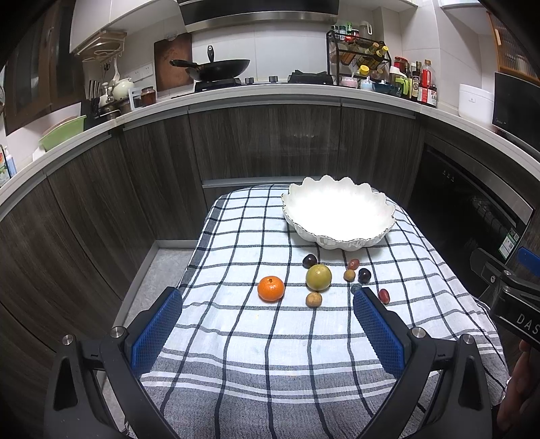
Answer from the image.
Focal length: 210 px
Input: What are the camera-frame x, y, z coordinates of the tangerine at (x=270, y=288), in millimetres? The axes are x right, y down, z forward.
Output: (5, 99, 340)
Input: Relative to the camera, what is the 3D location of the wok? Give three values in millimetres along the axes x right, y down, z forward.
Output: (-225, -724, 722)
